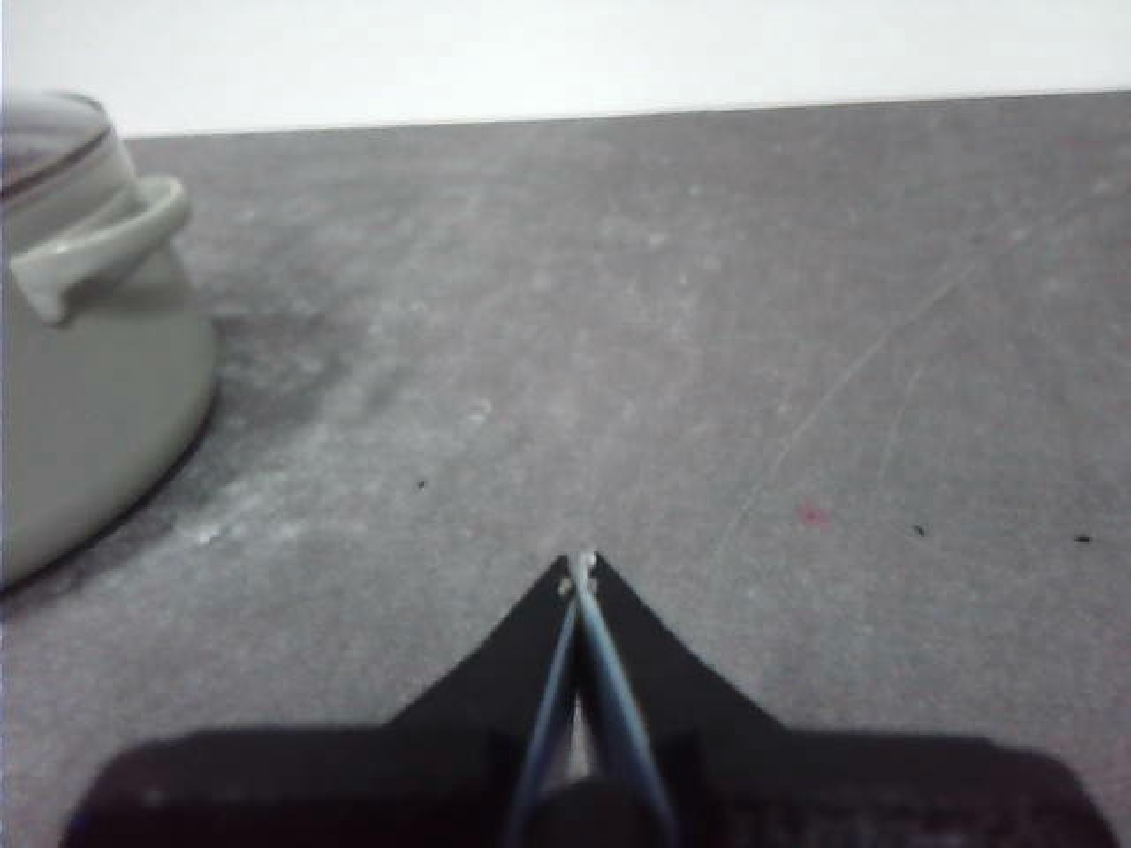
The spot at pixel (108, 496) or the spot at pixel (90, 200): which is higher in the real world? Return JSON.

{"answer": "spot at pixel (90, 200)"}

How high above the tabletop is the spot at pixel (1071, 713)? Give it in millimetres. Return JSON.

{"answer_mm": 0}

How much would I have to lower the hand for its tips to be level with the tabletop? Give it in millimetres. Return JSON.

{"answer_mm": 114}

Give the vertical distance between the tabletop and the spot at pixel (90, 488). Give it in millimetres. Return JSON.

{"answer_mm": 36}

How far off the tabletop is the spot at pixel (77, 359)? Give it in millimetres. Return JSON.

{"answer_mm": 82}

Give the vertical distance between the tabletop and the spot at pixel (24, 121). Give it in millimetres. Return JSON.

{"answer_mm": 134}

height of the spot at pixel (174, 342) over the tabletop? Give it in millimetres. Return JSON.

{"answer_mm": 60}

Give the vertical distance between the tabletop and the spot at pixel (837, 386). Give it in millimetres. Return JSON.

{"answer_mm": 0}

